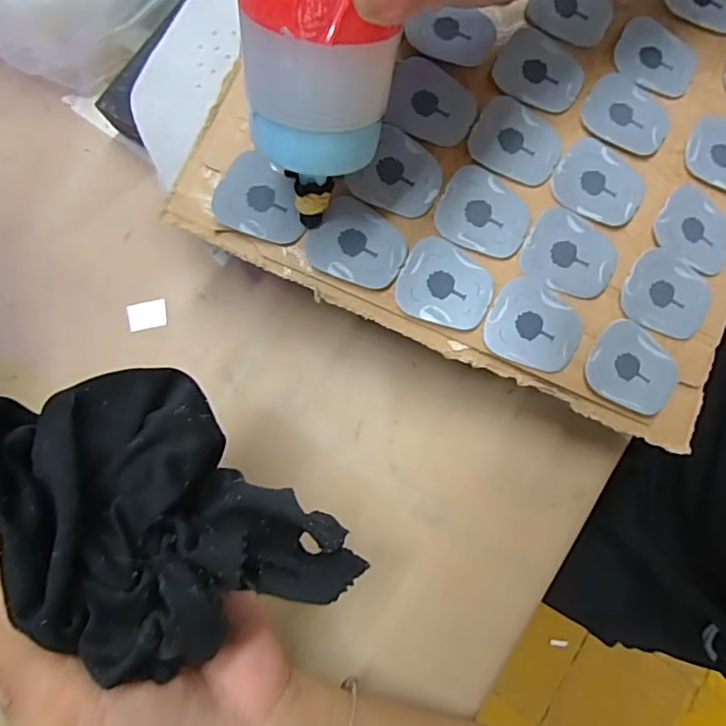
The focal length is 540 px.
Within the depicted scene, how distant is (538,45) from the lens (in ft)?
0.80

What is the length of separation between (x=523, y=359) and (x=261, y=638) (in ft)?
0.48

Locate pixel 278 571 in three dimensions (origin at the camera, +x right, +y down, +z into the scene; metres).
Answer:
(-0.026, 0.064, 0.166)

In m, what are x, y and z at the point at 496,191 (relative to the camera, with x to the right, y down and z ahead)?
(0.056, -0.073, 0.230)

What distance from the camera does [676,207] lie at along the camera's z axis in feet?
0.80

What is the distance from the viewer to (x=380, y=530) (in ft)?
0.82

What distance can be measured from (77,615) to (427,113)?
222 millimetres

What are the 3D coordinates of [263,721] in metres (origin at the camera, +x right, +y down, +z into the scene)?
(-0.032, 0.117, 0.177)

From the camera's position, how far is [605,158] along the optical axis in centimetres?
24.0

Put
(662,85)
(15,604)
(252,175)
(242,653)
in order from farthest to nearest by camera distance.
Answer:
(662,85) → (252,175) → (242,653) → (15,604)

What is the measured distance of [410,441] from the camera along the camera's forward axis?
260 mm

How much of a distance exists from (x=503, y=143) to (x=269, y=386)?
15.3cm

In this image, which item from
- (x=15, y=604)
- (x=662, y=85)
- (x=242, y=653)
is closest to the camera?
(x=15, y=604)

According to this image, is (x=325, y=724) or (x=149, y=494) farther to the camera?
(x=325, y=724)

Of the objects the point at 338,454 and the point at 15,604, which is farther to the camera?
the point at 338,454

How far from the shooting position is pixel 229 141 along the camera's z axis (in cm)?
22.7

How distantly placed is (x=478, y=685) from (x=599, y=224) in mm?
210

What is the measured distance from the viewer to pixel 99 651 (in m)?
0.15

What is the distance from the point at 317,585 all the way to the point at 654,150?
23.1 cm

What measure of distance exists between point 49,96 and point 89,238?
8.5 cm

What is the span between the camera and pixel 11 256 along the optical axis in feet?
0.92

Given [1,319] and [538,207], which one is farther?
[1,319]

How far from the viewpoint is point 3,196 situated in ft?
0.94
